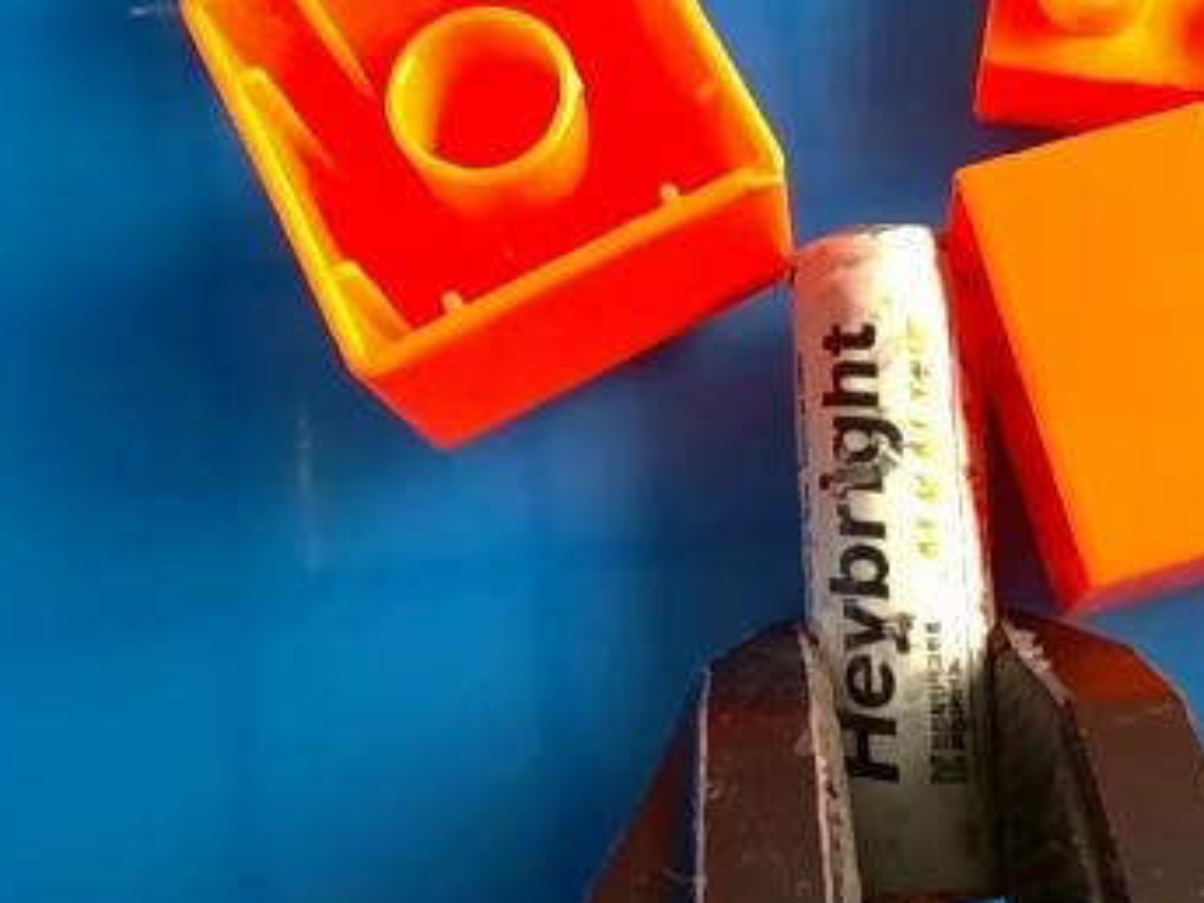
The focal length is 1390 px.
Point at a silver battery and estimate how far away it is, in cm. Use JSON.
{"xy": [887, 449], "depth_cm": 9.5}
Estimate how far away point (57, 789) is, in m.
0.11
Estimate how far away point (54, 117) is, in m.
0.12
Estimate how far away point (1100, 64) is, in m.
0.11
